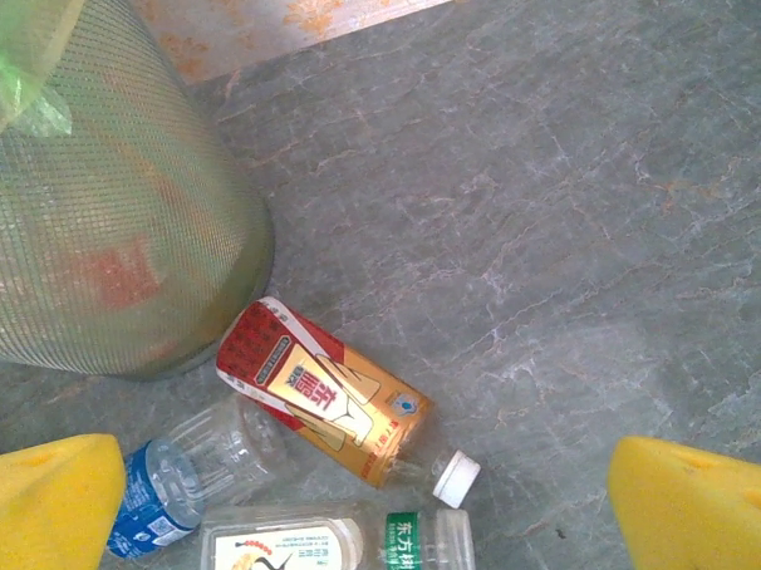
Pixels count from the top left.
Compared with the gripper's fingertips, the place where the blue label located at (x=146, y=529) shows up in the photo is lower.
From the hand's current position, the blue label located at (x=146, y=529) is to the left.
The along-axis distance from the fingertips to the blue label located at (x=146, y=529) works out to 14 centimetres.
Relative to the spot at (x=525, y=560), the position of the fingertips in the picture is higher.
